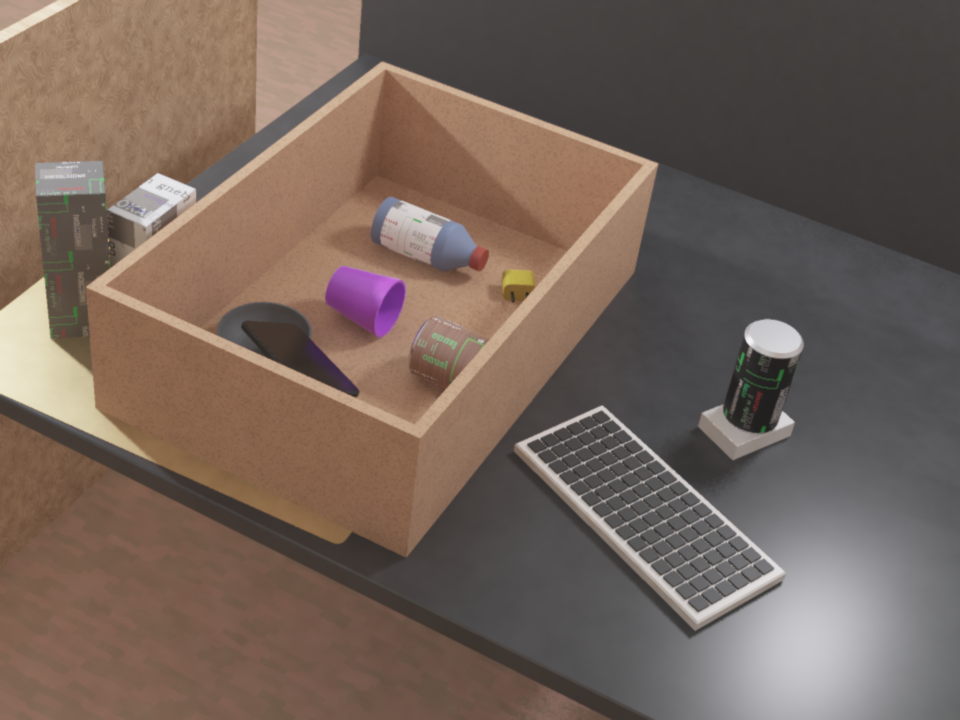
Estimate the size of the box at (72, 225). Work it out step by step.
Physical size ~ 20.9 cm
Opposite edges: (68, 162), (79, 336)
Size in the image = sqrt((79 - 68)**2 + (336 - 162)**2) = 174 px
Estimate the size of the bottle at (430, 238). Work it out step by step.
Physical size ~ 15.6 cm
Opposite edges: (374, 216), (486, 261)
Size in the image = sqrt((486 - 374)**2 + (261 - 216)**2) = 121 px
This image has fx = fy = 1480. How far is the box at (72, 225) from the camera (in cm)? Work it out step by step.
Depth = focal length * physical size / size in the image = 1480 * 20.9 / 174 = 177.8 cm
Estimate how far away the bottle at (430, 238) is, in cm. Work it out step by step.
Depth = focal length * physical size / size in the image = 1480 * 15.6 / 121 = 190.8 cm
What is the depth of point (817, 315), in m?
1.929
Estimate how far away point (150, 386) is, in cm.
157.9
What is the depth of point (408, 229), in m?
1.878
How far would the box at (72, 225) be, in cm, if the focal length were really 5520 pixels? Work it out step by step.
Depth = focal length * physical size / size in the image = 5520 * 20.9 / 174 = 663.0 cm
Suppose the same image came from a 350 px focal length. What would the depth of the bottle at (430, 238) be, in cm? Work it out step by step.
Depth = focal length * physical size / size in the image = 350 * 15.6 / 121 = 45.1 cm
